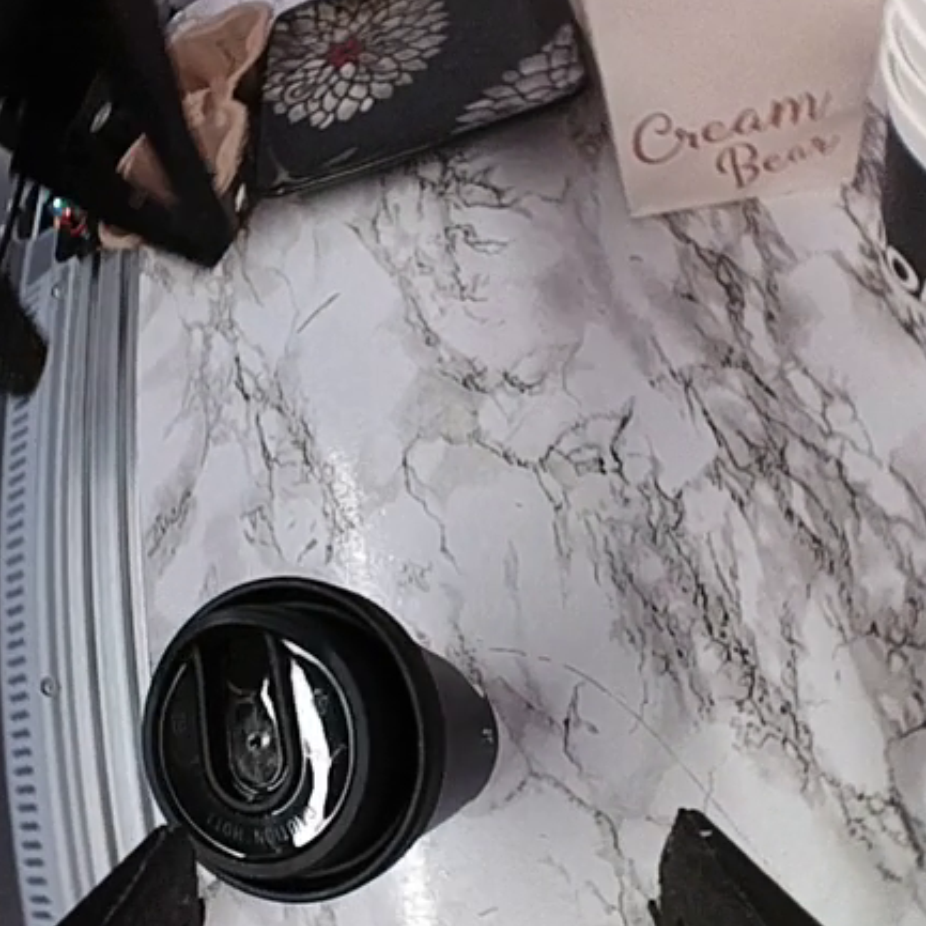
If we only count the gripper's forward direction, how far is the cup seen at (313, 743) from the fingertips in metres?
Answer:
About 0.062 meters
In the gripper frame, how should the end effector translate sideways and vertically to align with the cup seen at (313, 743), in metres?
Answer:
Left by 0.026 meters, down by 0.038 meters
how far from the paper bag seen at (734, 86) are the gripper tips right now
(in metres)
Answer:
About 0.278 meters
